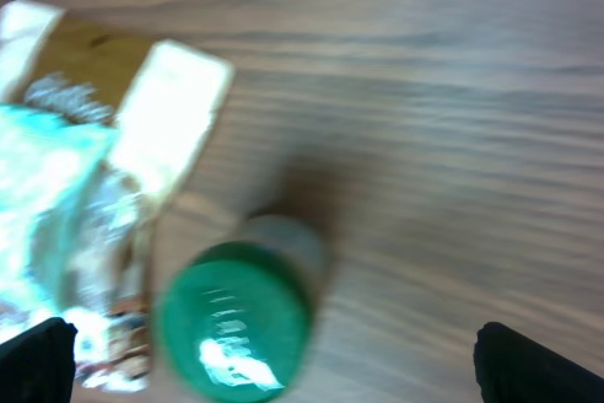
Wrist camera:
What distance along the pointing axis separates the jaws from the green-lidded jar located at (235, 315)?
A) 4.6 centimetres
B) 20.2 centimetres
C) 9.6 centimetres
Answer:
A
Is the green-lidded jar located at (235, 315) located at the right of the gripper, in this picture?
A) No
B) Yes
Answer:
A
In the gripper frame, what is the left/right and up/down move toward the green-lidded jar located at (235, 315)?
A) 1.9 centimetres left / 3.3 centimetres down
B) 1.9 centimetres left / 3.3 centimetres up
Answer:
A
